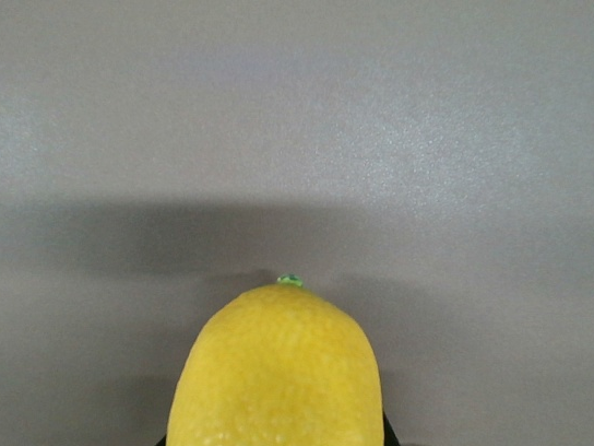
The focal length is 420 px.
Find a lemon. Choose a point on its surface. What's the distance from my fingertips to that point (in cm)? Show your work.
Where the fingertips would meet: at (286, 418), depth: about 16.4 cm
Lemon: at (275, 436), depth: about 8.9 cm
Forward = object depth - fingertip depth = 8.9 - 16.4 = -7.5 cm
Right of the fingertips: about 0.3 cm
Down from the fingertips: about -2.3 cm
Straight-line distance = sqrt(forward^2 + right^2 + down^2) = sqrt((-7.5)^2 + 0.3^2 + (-2.3)^2) = 7.9 cm
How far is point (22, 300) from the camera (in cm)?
17.8
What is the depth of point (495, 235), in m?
0.172
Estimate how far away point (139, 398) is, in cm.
18.4
